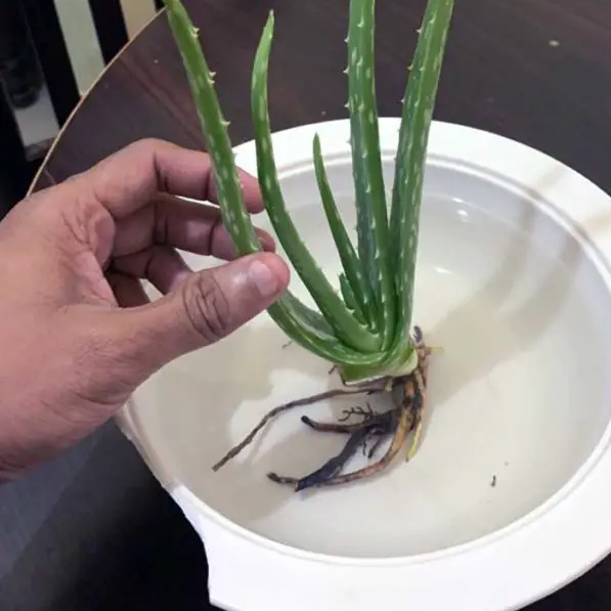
Report the depth value at the aloe vera leaf @ [436, 47]. Use cm. Reply in plain English.
Seen from the camera, the aloe vera leaf @ [436, 47] lies at a depth of 56.3 cm.
Report the depth value at the exposed root @ [357, 427]. Use cm. Reply in plain English.
Seen from the camera, the exposed root @ [357, 427] lies at a depth of 62.3 cm.
Report the depth value at the aloe vera plant @ [381, 228]. Use cm. Reply in plain English.
Seen from the camera, the aloe vera plant @ [381, 228] lies at a depth of 58.7 cm.
How much length does the exposed root @ [357, 427] have? Use cm. Reply in plain English.
In real life, the exposed root @ [357, 427] is about 9.7 cm long.
distance the aloe vera leaf @ [436, 47] and the exposed root @ [357, 427]
Use cm. Reply in plain English.
From the aloe vera leaf @ [436, 47] to the exposed root @ [357, 427] it is 17.6 cm.
